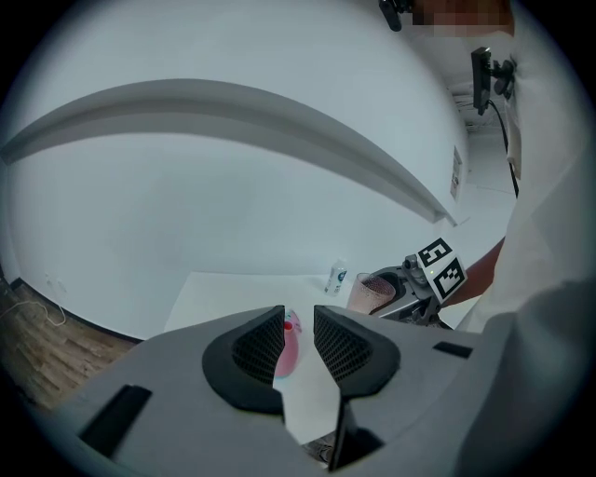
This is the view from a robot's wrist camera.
1. What distance is the point at (425, 265) from the camera at?
[a] 18 centimeters
[b] 9 centimeters
[c] 36 centimeters
[a]
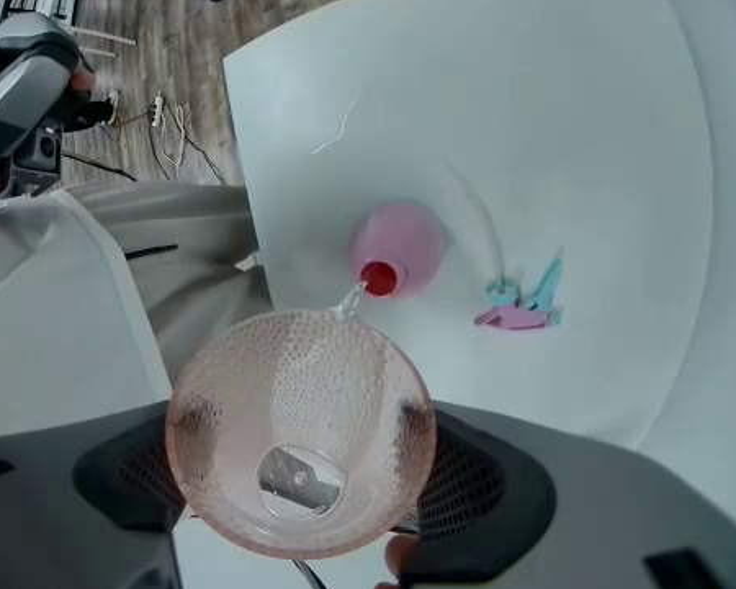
2. What distance is the point at (112, 121) from the camera at?
[a] 150 centimeters
[b] 69 centimeters
[c] 222 centimeters
[d] 102 centimeters
[d]
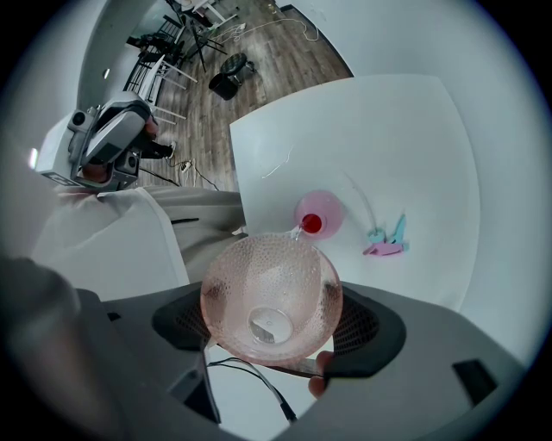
3. What distance is the point at (219, 184) from the camera at?
[a] 82 centimeters
[b] 236 centimeters
[c] 49 centimeters
[d] 139 centimeters
[d]
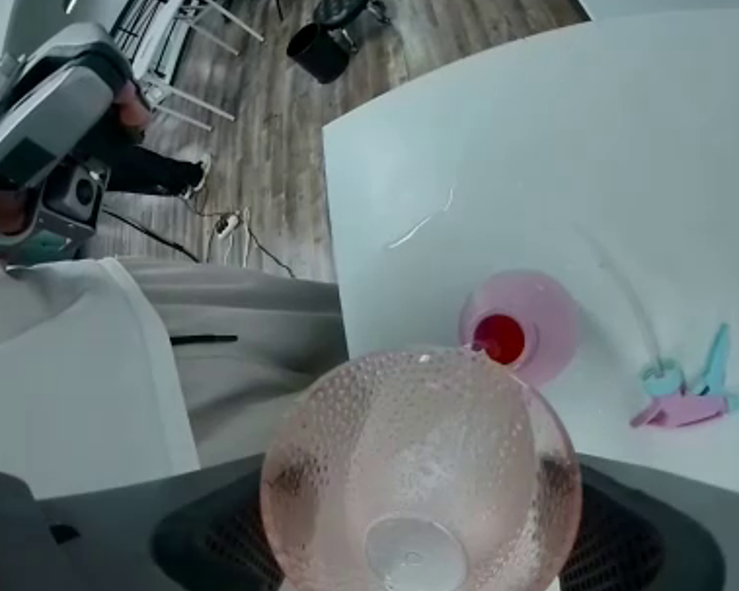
4. What distance is the point at (412, 166) from the camera at?
[a] 52 centimeters
[b] 18 centimeters
[c] 31 centimeters
[c]
